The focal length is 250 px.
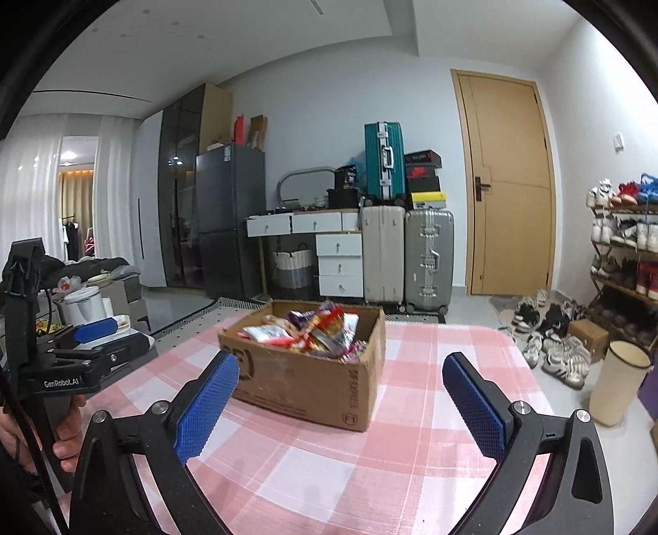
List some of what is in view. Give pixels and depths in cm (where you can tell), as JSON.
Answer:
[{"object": "cream bin", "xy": [617, 382]}, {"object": "snack packets", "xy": [316, 329], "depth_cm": 34.4}]

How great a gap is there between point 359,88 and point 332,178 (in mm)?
1098

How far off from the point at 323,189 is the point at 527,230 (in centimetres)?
217.7

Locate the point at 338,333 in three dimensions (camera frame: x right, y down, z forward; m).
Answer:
(-0.002, 0.068, 0.343)

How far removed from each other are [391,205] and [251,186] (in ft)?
4.866

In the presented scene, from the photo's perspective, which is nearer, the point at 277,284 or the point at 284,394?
the point at 284,394

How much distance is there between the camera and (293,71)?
2214 millimetres

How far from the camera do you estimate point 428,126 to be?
203.0cm

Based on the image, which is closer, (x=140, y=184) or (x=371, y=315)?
(x=371, y=315)

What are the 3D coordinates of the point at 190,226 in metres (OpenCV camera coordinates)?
(-1.824, -0.697, 2.647)

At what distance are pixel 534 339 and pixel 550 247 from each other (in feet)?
4.724

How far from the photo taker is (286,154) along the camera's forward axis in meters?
2.516

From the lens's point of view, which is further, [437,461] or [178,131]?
[178,131]

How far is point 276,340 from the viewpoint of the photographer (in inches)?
14.00

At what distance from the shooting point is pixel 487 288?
2.301 meters

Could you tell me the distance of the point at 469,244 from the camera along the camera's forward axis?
7.338 ft

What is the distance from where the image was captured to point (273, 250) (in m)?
2.511

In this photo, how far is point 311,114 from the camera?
2.317m
